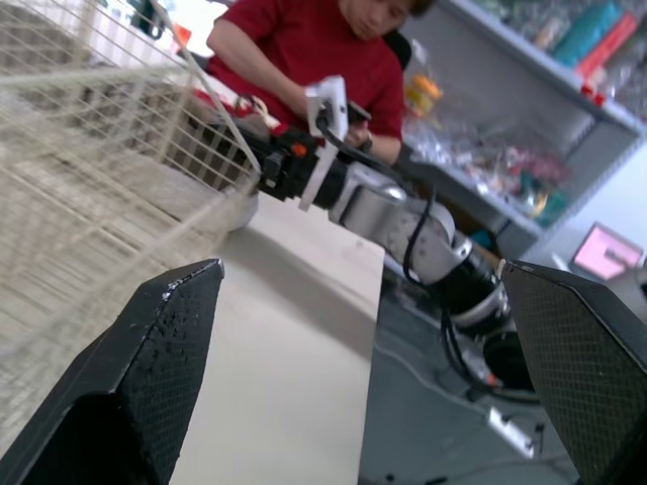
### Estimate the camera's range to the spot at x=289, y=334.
~32.1 cm

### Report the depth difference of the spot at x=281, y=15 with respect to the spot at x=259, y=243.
~56.9 cm

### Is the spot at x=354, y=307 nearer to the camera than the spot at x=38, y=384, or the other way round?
The spot at x=38, y=384

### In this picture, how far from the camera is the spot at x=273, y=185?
~34.3 cm

